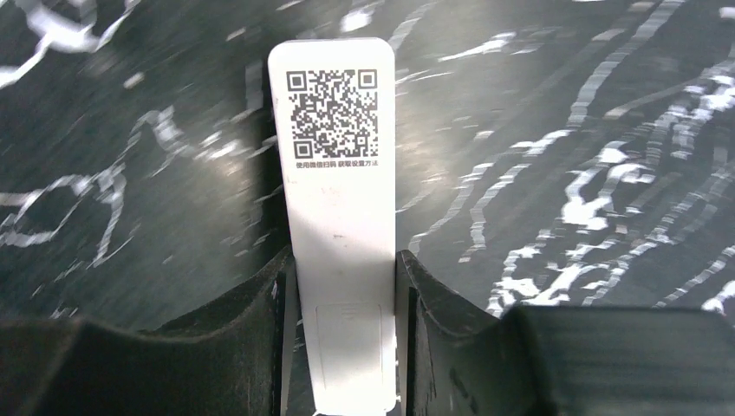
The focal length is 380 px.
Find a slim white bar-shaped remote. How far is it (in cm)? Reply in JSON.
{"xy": [333, 75], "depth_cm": 10.6}
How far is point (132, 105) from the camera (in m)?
0.134
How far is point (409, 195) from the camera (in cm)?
16.4
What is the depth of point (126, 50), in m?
0.128
